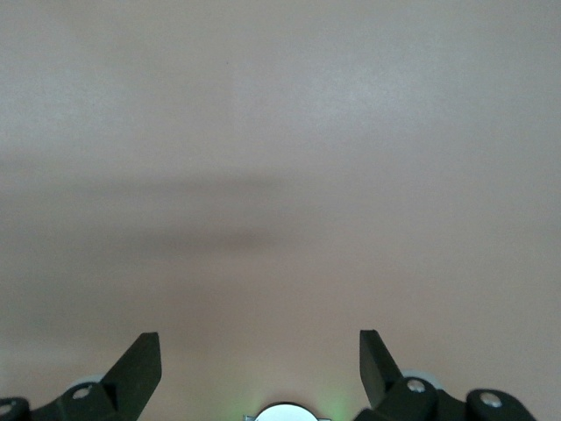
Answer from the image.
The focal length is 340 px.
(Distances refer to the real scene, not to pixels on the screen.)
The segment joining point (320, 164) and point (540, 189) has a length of 0.39 m.
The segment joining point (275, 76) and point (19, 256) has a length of 0.61 m.
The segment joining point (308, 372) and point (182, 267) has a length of 0.33 m.
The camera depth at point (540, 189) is 0.59 m.
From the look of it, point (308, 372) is 0.70 m from the camera.
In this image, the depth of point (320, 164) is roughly 0.60 m.
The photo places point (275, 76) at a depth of 0.57 m.
